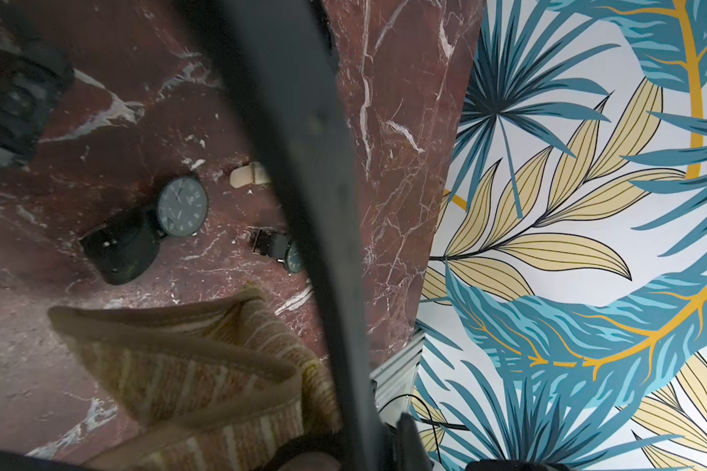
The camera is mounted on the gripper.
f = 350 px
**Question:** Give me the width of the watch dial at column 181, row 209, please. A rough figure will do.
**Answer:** ~3 centimeters.

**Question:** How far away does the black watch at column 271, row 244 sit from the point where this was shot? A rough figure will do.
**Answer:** ~30 centimeters.

